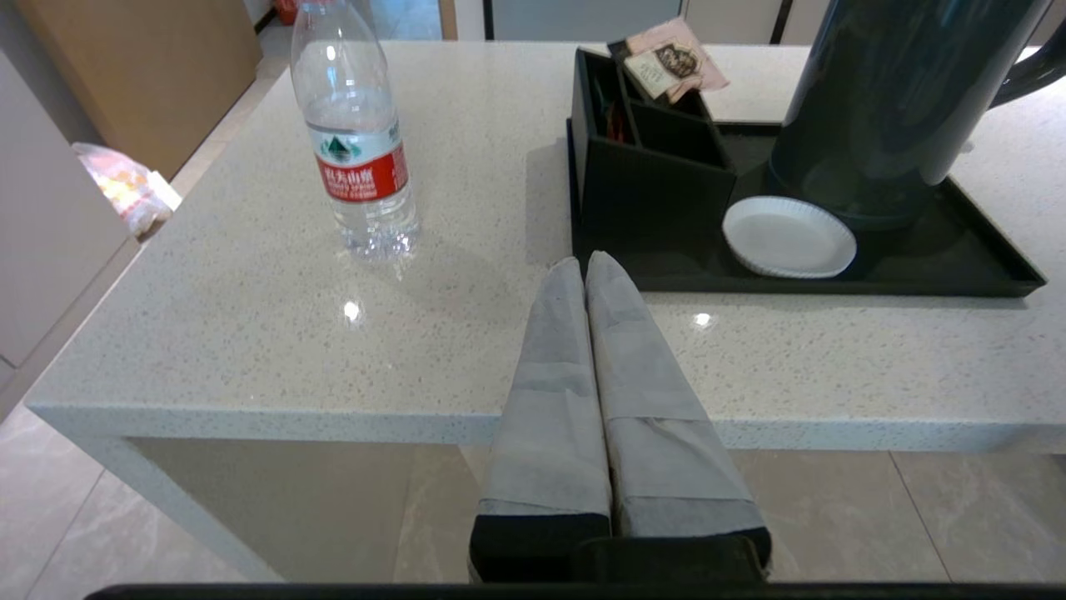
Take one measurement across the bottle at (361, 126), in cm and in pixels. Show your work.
Actual size ≈ 5.8 cm
Edge pixels: (311, 137), (397, 119)
Apparent size = √((397 - 311)² + (137 - 119)²) = 88 px
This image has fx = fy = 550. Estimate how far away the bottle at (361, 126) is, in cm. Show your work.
Distance from the camera = focal length × actual size / apparent size = 550 × 5.8 / 88 = 36.2 cm
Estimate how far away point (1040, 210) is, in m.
0.508
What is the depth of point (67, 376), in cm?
36.9
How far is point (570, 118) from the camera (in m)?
0.576
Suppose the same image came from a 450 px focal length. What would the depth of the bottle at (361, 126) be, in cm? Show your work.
Distance from the camera = focal length × actual size / apparent size = 450 × 5.8 / 88 = 29.7 cm
